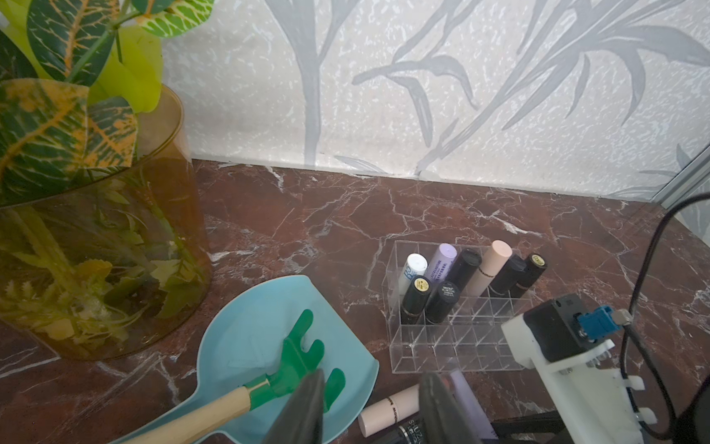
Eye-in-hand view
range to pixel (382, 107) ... 17.8 inches
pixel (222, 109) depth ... 17.2 inches
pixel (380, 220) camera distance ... 16.1 inches
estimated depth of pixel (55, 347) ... 9.0 inches
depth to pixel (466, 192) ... 19.4 inches
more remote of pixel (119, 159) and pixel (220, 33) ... pixel (220, 33)
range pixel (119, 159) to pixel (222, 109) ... 13.2 inches
